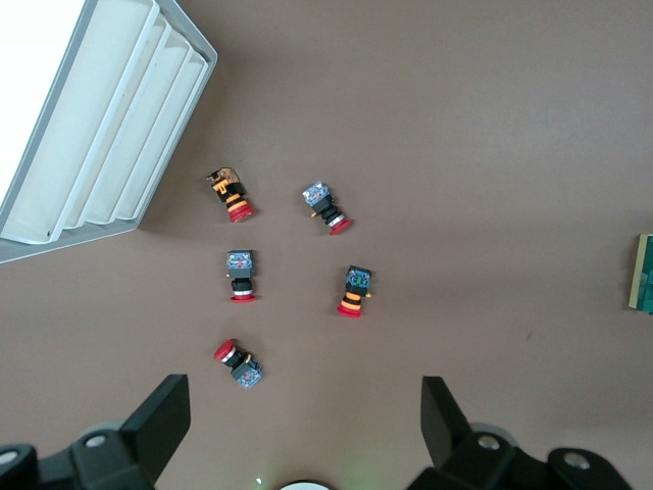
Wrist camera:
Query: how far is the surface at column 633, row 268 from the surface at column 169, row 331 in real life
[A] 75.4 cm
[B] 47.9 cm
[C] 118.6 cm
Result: A
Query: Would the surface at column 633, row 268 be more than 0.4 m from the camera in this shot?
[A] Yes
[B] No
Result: A
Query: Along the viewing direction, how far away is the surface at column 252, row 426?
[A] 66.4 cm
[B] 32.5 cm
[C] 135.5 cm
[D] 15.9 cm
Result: A
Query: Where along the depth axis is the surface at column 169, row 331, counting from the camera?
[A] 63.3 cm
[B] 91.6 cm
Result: A
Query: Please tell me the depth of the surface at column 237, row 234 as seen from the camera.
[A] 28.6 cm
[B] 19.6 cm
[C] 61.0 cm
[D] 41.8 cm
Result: C
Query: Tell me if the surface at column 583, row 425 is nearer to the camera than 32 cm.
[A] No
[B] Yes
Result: A
